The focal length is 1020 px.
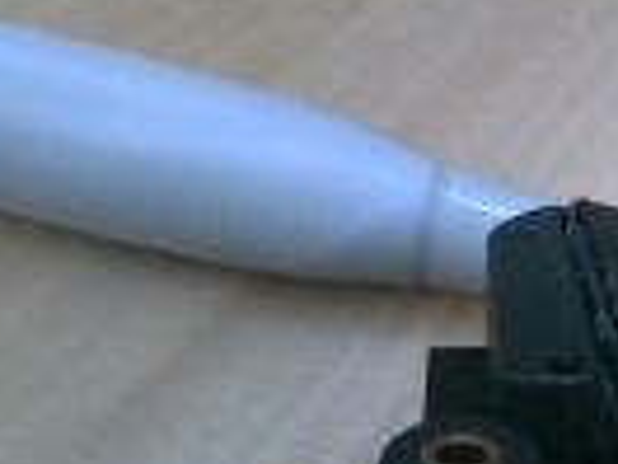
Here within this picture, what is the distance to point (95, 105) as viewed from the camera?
13.3 centimetres

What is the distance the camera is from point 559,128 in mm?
147

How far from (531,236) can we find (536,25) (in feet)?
0.22

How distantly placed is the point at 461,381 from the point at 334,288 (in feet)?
0.17

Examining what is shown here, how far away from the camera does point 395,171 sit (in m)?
0.13

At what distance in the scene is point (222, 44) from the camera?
157mm

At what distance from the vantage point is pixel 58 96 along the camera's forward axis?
133 millimetres

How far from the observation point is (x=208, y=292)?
0.14m

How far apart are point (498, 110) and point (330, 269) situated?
0.04 meters

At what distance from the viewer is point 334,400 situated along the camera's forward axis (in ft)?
0.44

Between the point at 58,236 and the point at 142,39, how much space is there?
33mm

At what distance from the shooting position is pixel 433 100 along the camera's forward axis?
0.15m

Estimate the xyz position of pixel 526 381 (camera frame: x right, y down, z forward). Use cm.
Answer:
(1.7, 1.1, 7.6)

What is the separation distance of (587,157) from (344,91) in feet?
0.12

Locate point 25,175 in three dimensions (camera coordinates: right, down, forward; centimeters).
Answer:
(-3.5, -0.7, 13.5)

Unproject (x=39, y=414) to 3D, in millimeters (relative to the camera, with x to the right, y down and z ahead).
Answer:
(-34, 24, 137)

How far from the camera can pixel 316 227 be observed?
131mm

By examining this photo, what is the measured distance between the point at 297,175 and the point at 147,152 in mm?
19
